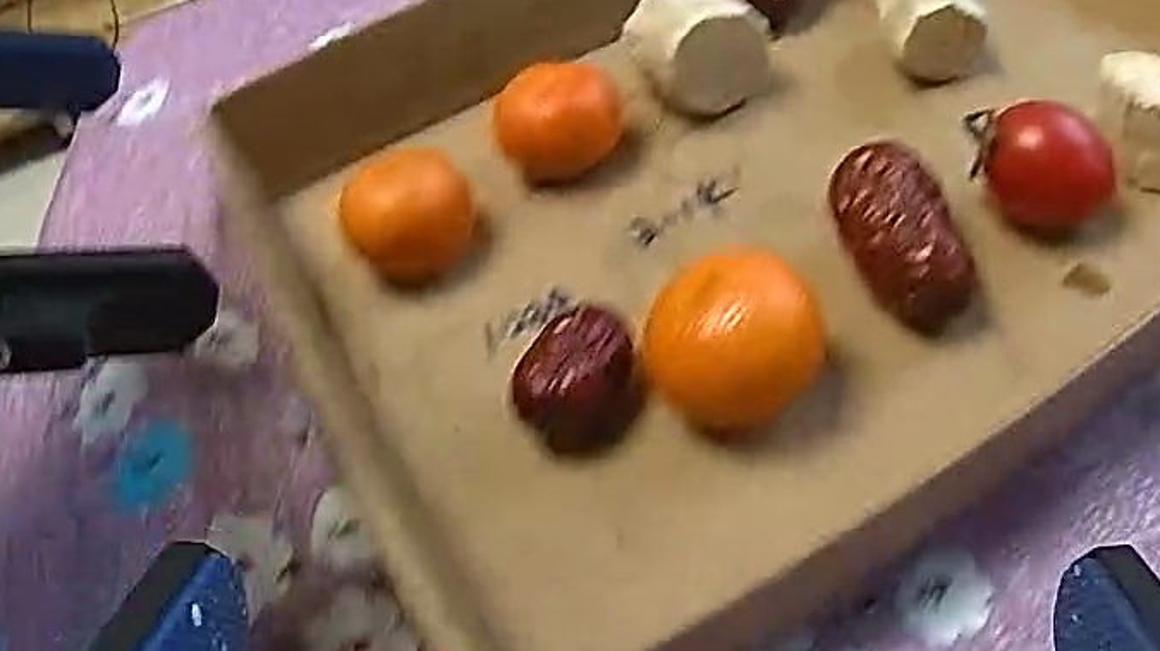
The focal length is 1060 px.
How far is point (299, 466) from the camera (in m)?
0.225
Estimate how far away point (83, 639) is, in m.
0.191
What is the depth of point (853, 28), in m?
0.319
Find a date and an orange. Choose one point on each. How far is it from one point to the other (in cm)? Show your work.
Date: at (889, 210), depth ≈ 22.5 cm
Orange: at (736, 334), depth ≈ 19.9 cm
Offset in the image plane ≈ 4.3 cm
Depth offset = 22.5 - 19.9 = 2.6 cm
Distance = √(offset in the image plane² + depth offset²) = √(4.3² + 2.6²) = 5.0 cm
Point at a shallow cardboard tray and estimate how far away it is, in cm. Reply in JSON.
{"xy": [574, 596], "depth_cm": 19.4}
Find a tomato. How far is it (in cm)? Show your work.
Pixel: (1042, 155)
Opposite edges: (1009, 106), (1080, 222)
Size in the image = √((1080 - 1009)² + (222 - 106)²) = 136 px
Actual size ≈ 3.2 cm
Distance = focal length · actual size / size in the image = 1060 · 3.2 / 136 = 24.9 cm
